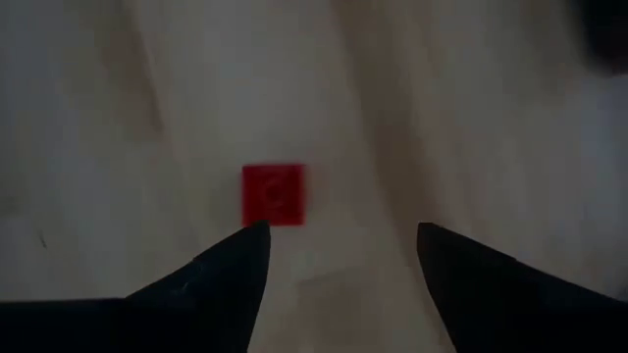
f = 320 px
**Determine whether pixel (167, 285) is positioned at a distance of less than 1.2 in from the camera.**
no

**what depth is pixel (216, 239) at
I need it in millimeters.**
188 mm

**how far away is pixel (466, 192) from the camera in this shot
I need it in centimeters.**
19.0 cm

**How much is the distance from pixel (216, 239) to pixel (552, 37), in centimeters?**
23.1 cm

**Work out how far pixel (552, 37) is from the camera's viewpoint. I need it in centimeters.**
18.5 cm

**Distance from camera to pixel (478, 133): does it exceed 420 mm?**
no

